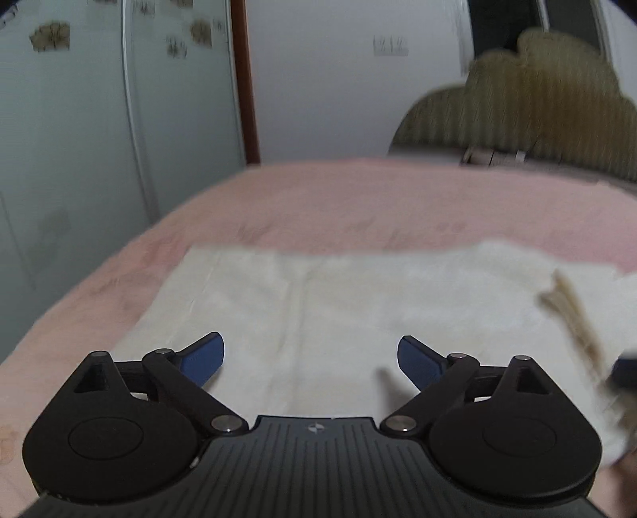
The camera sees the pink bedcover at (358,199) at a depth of 46.9cm.
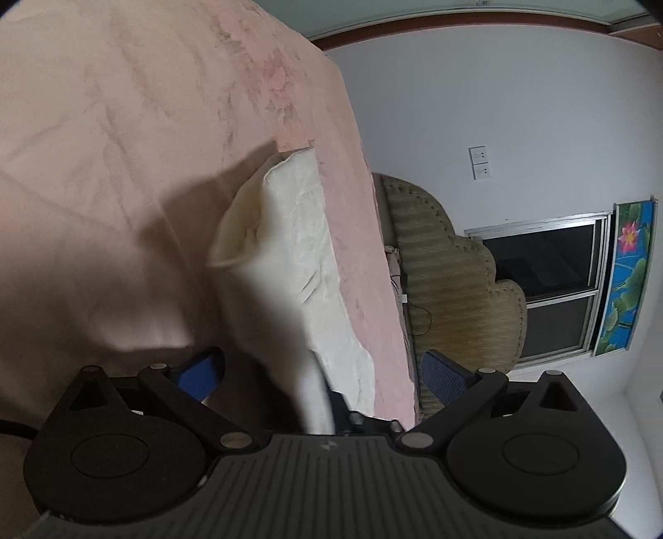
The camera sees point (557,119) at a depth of 121.0cm.
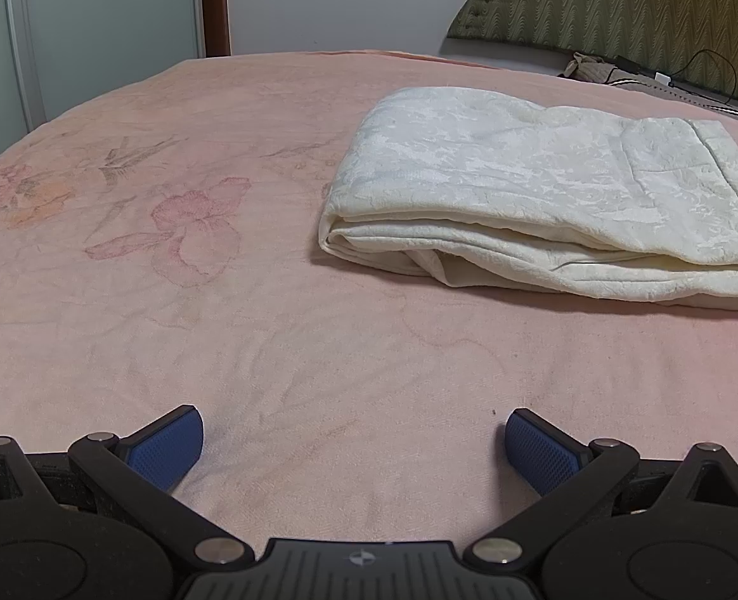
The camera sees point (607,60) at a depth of 120.5cm.
